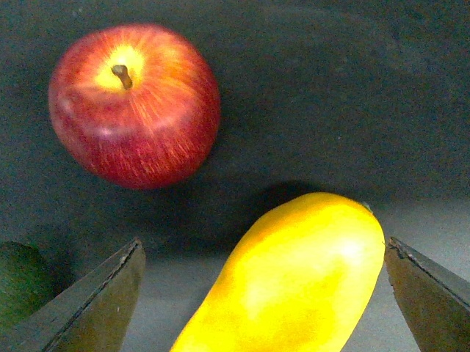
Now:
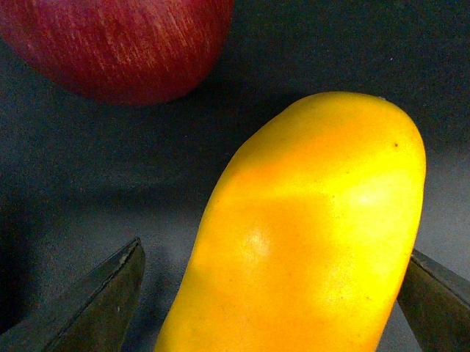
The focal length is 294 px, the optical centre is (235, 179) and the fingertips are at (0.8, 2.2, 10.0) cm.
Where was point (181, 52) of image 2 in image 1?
[185, 160]
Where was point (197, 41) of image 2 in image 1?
[195, 152]
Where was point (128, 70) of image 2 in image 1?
[152, 175]
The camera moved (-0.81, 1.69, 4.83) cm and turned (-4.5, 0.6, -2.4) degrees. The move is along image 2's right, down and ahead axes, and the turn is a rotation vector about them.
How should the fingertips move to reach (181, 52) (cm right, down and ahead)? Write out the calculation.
Same point in image 1: (185, 160)
Lens distortion: small
Without the rotation = (185, 160) rotated by (4.5, -0.6, 2.4) degrees = (183, 134)
Shift in y = 134 - 52 = 82 px
Pixels from centre = 134 - 179 = -45 px
Depth = (focal length * move down - pixels from centre * move ahead) / shift = (294 * 1.69 - (-45) * 4.83) / 82 = (496.86 - (-217.35)) / 82 = 714.21 / 82 = 8.7 cm
Right of the camera = (x - centre x) * depth / focal length = (181 - 235) * 8.7 / 294 = -1.6 cm
Down from the camera = (y - centre y) * depth / focal length = (52 - 179) * 8.7 / 294 = -3.8 cm
From the fingertips = (right, down, depth) - fingertips = (-1.6, -3.8, 8.7) - (0.8, 2.2, 10.0) = (-2.4, -6.0, -1.3) cm
Between the fingers? no
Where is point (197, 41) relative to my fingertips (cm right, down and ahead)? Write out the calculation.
Same point in image 1: (195, 152)
Lens distortion: small
Without the rotation = (195, 152) rotated by (4.5, -0.6, 2.4) degrees = (193, 127)
Shift in y = 127 - 41 = 86 px
Pixels from centre = 127 - 179 = -52 px
Depth = (focal length * move down - pixels from centre * move ahead) / shift = (294 * 1.69 - (-52) * 4.83) / 86 = (496.86 - (-251.16)) / 86 = 748.02 / 86 = 8.7 cm
Right of the camera = (x - centre x) * depth / focal length = (197 - 235) * 8.7 / 294 = -1.1 cm
Down from the camera = (y - centre y) * depth / focal length = (41 - 179) * 8.7 / 294 = -4.1 cm
From the fingertips = (right, down, depth) - fingertips = (-1.1, -4.1, 8.7) - (0.8, 2.2, 10.0) = (-1.9, -6.3, -1.3) cm
Between the fingers? no
